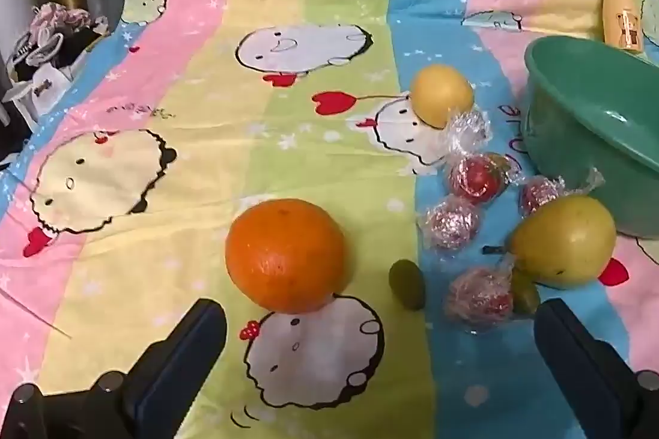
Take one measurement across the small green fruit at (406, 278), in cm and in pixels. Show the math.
Physical size ≈ 2.9 cm
Opposite edges: (406, 259), (406, 310)
Apparent size = 310 − 259 = 51 px
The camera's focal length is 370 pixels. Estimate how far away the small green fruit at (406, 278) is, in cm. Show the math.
Distance from the camera = focal length × physical size / apparent size = 370 × 2.9 / 51 = 21.0 cm
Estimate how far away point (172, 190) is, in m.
0.245
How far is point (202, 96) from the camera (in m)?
0.331
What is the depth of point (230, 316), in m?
0.185
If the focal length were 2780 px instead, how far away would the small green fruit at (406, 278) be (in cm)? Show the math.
Distance from the camera = focal length × physical size / apparent size = 2780 × 2.9 / 51 = 158.1 cm
